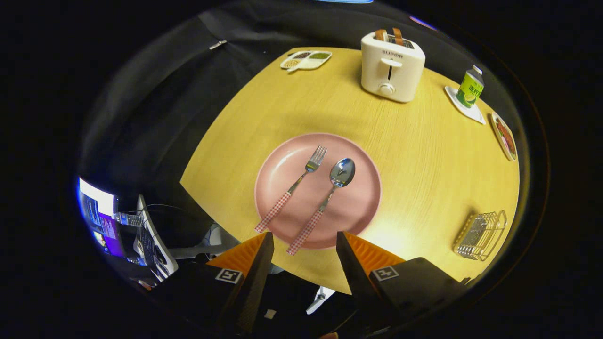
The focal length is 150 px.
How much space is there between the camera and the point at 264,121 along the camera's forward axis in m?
0.35

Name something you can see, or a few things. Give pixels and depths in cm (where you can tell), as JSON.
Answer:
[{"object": "divided dish", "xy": [306, 60], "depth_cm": 38.2}, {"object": "green bottle", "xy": [469, 88]}, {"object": "pink plate", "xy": [364, 189], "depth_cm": 23.7}, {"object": "white toaster", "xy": [391, 66]}]

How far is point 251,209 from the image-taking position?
287 millimetres

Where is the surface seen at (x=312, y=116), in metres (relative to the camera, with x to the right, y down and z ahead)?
(0.014, -0.149, 0.316)

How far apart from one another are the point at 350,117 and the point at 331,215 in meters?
0.22

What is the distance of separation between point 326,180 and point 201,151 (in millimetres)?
376

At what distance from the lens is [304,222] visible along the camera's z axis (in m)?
0.25

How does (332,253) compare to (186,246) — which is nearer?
(332,253)

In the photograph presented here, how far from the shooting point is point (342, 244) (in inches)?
4.88

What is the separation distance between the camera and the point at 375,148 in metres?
0.26

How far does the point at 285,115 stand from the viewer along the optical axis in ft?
1.10

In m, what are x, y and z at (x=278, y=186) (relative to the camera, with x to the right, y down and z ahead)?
(-0.050, 0.023, 0.277)

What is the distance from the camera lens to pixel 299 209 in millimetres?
260

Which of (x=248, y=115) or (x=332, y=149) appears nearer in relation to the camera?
(x=332, y=149)

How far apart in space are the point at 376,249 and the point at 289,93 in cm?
42.3

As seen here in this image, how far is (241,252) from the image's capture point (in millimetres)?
100

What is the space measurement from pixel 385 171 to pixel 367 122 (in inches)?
4.78

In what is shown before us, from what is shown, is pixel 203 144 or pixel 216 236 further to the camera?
pixel 216 236
